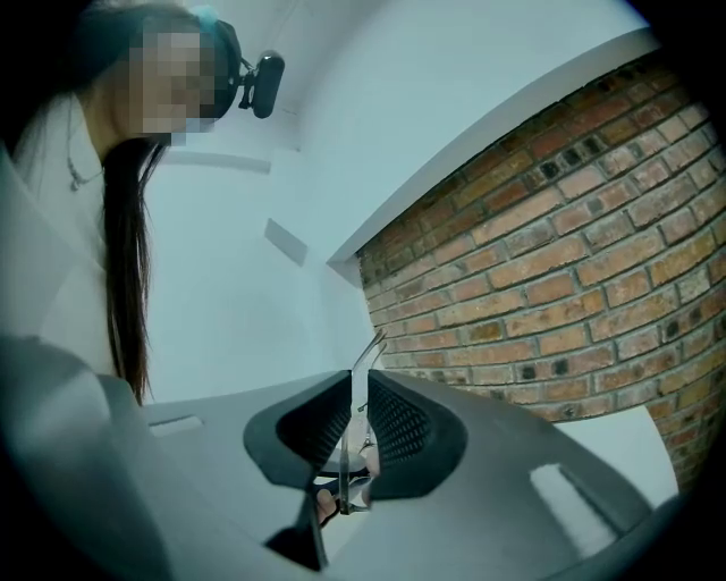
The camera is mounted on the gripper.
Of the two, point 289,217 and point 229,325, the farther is point 289,217.
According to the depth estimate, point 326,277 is 726mm from the camera.
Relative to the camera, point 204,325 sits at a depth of 478mm.
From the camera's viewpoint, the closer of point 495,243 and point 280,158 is point 495,243.
